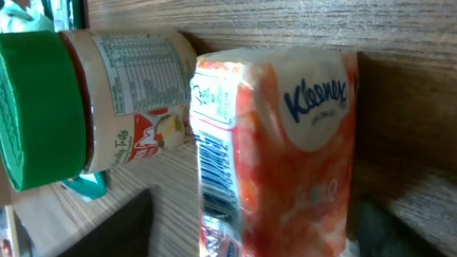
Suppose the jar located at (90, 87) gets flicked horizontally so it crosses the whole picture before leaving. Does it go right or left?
Right.
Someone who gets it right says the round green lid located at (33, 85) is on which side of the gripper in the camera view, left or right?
Left.
